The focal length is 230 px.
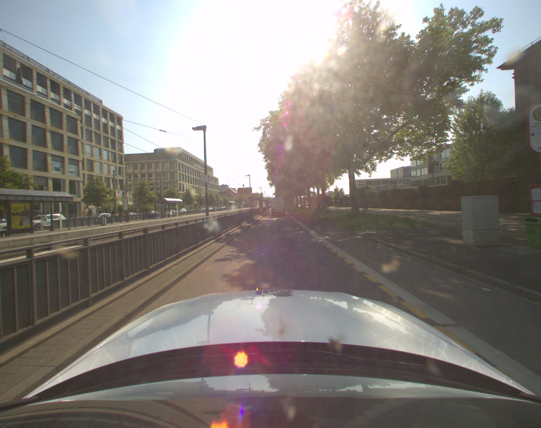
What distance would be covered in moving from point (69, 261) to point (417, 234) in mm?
11819

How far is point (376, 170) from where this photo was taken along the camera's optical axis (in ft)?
108

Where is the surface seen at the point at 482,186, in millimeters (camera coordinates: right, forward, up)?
(16165, 17206, 2080)

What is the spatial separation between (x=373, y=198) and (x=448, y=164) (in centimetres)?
1110

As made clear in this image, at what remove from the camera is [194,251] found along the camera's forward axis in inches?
270

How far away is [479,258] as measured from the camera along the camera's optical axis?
5.52 meters

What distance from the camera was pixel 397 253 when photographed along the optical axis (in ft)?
22.9

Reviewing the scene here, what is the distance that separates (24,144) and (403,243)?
4757cm

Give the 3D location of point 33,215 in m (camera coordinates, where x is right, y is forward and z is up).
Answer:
(-17.28, 16.56, -0.08)

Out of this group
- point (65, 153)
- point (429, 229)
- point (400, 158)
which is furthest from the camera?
point (65, 153)

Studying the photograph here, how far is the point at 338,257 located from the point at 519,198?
16373 millimetres

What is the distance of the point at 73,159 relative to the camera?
39.9 m

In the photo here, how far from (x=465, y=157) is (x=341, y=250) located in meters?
34.4

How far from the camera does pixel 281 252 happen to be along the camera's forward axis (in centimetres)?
729

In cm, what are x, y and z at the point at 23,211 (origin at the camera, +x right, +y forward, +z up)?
(-1711, 1573, 21)

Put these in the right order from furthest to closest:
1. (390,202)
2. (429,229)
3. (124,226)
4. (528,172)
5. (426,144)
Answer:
1. (390,202)
2. (426,144)
3. (124,226)
4. (528,172)
5. (429,229)

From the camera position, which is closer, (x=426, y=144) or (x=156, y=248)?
(x=156, y=248)

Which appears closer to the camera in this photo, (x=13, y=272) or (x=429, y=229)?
(x=13, y=272)

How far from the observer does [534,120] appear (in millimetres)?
5297

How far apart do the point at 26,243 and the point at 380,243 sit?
17.4 m

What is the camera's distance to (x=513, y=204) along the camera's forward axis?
48.9 feet

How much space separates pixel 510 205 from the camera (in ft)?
49.5

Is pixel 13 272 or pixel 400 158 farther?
pixel 400 158
